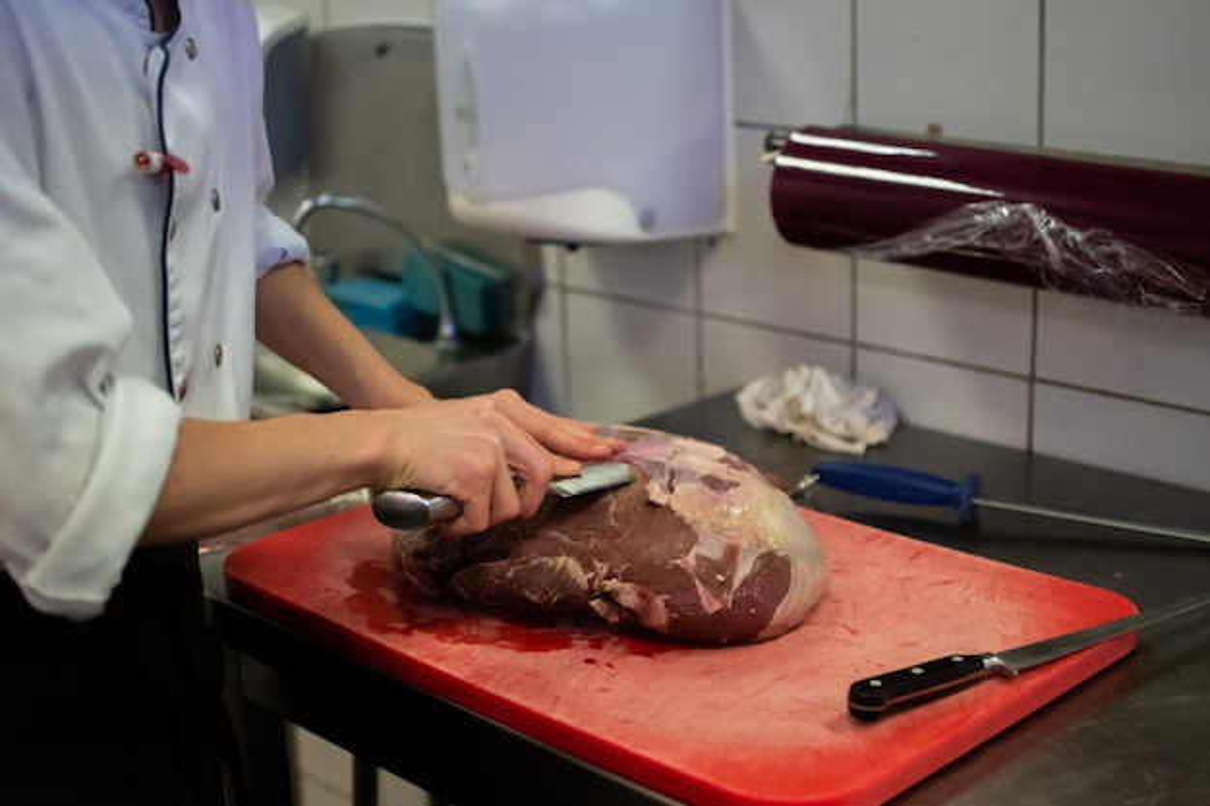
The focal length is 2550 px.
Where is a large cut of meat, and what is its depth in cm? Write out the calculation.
Pixel: (642, 551)
Opposite edges: (399, 559), (816, 544)
Apparent size = √((816 - 399)² + (559 - 544)²) = 417 px
True size ≈ 33.6 cm
Distance = focal length · true size / apparent size = 2550 · 33.6 / 417 = 205.5 cm
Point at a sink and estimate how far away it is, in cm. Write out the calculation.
Pixel: (408, 360)
Opposite edges: (254, 387), (528, 358)
Apparent size = √((528 - 254)² + (387 - 358)²) = 276 px
True size ≈ 31.4 cm
Distance = focal length · true size / apparent size = 2550 · 31.4 / 276 = 290.1 cm
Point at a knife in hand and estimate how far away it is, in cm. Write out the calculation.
Pixel: (451, 509)
Opposite edges: (374, 513), (633, 472)
Apparent size = √((633 - 374)² + (513 - 472)²) = 262 px
True size ≈ 20.0 cm
Distance = focal length · true size / apparent size = 2550 · 20.0 / 262 = 194.7 cm
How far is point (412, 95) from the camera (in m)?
2.96
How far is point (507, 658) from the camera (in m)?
2.00
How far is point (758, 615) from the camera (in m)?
2.00
